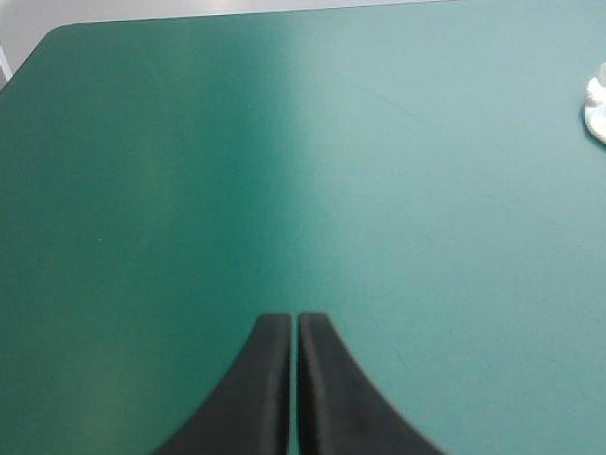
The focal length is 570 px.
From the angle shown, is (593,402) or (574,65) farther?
(574,65)

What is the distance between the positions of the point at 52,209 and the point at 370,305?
0.255 m

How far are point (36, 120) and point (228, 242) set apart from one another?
0.886 ft

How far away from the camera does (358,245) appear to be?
1.293 feet

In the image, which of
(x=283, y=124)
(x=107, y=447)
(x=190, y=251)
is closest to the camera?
(x=107, y=447)

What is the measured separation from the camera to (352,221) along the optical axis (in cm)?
41.3

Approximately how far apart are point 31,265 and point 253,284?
0.155 meters

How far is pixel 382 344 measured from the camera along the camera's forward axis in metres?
0.332

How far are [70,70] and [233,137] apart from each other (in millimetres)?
246

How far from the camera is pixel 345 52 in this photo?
622 mm

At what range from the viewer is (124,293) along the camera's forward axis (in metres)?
0.370

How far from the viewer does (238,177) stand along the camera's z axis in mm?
460

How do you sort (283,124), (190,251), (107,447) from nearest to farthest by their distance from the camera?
(107,447), (190,251), (283,124)

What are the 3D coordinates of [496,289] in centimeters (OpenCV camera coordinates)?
(11.9, 3.8, 35.9)

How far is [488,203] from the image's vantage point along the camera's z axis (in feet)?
1.384

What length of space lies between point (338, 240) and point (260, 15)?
1.409 feet

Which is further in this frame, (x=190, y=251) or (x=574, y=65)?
(x=574, y=65)

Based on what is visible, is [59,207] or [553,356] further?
[59,207]

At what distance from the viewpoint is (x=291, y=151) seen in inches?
19.04

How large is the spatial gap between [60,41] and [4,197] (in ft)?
1.023

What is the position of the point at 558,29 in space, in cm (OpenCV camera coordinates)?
(28.3, -22.0, 63.9)

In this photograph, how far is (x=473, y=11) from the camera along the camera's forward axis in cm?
69.1

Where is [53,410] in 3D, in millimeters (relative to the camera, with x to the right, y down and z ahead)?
(-132, 97, 309)
